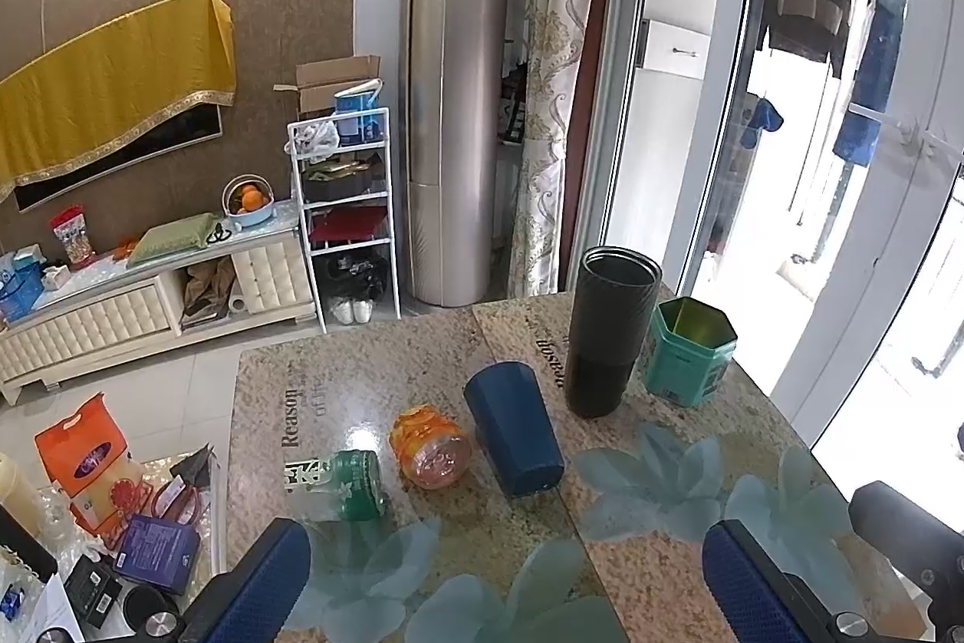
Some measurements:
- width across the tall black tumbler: 7.0 centimetres
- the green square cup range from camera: 47.7 centimetres
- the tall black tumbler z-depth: 42.7 centimetres
